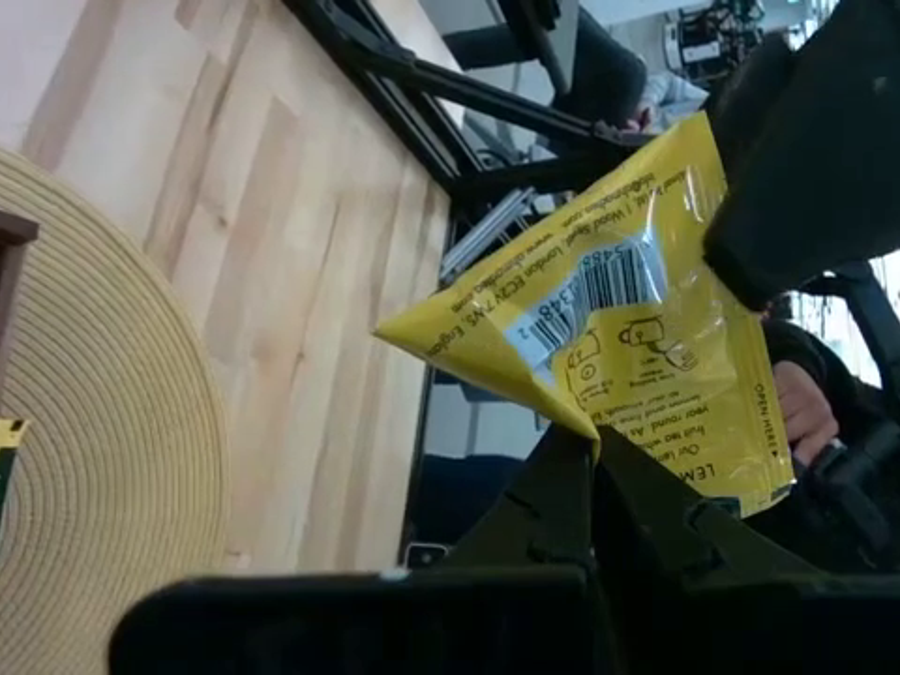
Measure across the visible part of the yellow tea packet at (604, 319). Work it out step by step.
Real size ≈ 6.0 cm
Edges: (540, 224), (724, 495)
Size in pixels = √((724 − 540)² + (495 − 224)²) = 328 px
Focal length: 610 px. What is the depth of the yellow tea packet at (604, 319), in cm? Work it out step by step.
Depth = focal length × real size ÷ size in pixels = 610 × 6.0 ÷ 328 = 11.2 cm
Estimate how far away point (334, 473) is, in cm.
51.8
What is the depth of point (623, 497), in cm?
7.7
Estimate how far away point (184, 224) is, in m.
0.395
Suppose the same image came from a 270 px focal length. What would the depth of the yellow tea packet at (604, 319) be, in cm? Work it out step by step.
Depth = focal length × real size ÷ size in pixels = 270 × 6.0 ÷ 328 = 4.9 cm
